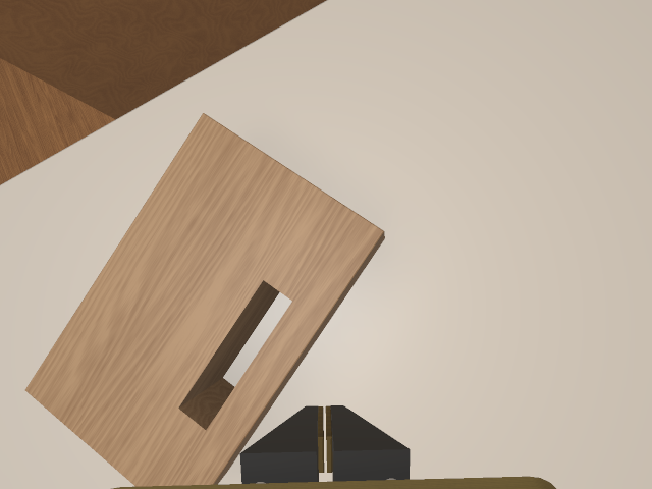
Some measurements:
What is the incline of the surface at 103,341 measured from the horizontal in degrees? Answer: Roughly 0 deg.
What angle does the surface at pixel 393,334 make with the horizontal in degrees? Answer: Roughly 0 deg.
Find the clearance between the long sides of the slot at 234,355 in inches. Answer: Roughly 0.8 inches.
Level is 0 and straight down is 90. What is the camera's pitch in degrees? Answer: Roughly 81 deg.
